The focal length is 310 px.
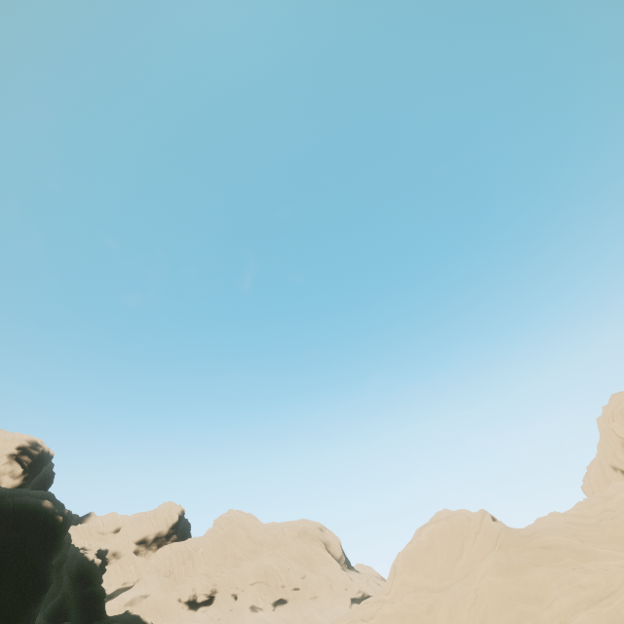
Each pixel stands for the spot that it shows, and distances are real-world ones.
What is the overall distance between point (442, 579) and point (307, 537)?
63994 millimetres

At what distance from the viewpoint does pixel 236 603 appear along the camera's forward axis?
203 feet

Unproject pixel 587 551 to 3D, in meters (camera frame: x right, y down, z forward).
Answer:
(12.11, 10.52, 13.72)

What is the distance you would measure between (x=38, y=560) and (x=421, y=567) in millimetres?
32962

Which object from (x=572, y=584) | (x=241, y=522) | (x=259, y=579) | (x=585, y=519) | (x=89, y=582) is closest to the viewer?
(x=572, y=584)

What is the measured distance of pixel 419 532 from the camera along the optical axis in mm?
22578

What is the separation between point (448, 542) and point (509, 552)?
5.57m

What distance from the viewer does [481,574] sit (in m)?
15.1

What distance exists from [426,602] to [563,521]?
973 centimetres

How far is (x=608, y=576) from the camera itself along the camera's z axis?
452 inches

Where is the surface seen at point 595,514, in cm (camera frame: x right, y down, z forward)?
(1776, 1269, 1956)

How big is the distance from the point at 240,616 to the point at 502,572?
6820 cm

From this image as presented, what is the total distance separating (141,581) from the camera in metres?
67.0

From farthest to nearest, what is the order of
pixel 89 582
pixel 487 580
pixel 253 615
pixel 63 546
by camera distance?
pixel 253 615, pixel 89 582, pixel 63 546, pixel 487 580

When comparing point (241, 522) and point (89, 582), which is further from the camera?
point (241, 522)

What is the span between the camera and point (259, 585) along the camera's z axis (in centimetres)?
6253

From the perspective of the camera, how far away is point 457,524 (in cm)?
2072

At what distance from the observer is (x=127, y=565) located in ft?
239

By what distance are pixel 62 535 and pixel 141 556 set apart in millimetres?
61364

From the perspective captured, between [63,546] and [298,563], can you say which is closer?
[63,546]

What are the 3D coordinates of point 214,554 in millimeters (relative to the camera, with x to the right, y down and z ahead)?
(-22757, 56835, 73188)

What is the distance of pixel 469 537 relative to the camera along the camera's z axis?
19297 mm

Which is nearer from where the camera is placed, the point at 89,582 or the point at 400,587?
the point at 400,587
